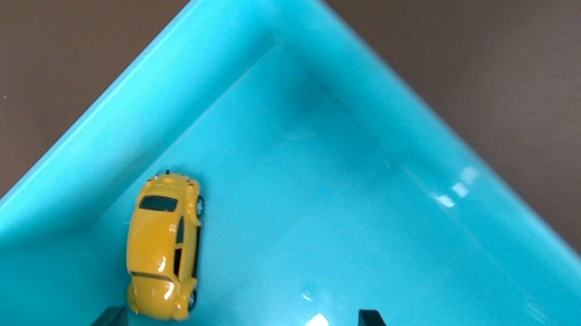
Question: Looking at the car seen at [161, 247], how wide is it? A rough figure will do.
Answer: 2 in

